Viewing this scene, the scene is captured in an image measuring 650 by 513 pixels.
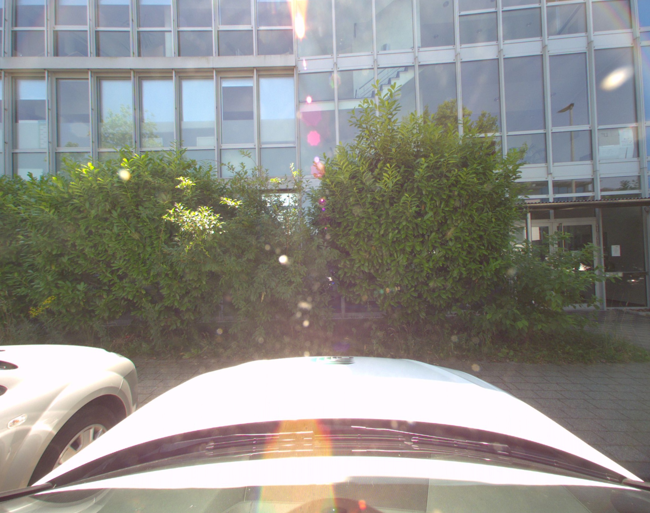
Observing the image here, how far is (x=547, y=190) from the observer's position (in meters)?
8.92

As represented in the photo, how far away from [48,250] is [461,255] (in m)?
6.13

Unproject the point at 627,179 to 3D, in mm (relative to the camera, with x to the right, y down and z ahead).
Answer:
(8767, -2206, 7697)

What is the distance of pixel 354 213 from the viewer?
3.79m

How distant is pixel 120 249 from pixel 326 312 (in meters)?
3.15

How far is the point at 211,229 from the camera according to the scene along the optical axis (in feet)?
11.1

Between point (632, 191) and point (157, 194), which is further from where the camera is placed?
point (632, 191)

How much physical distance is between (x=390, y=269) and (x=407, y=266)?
1.90ft

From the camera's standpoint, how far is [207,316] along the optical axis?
13.2 ft

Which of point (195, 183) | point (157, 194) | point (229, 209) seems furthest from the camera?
point (229, 209)

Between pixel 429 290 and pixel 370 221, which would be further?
pixel 429 290

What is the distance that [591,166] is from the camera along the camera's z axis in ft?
24.7

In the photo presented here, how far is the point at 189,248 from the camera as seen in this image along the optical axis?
11.2ft

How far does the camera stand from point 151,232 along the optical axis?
3868mm

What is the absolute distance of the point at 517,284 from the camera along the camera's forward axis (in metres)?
3.99

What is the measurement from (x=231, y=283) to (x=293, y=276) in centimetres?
108

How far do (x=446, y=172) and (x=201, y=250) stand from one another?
359 cm

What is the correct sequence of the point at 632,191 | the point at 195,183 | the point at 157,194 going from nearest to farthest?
the point at 195,183, the point at 157,194, the point at 632,191

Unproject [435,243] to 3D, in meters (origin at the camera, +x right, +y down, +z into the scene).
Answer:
(1.55, -0.18, 3.78)

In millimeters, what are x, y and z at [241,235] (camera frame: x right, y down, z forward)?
(-1353, -330, 4393)

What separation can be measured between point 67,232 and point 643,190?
1316cm

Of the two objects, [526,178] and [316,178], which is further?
[526,178]

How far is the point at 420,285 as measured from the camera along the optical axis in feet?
13.3
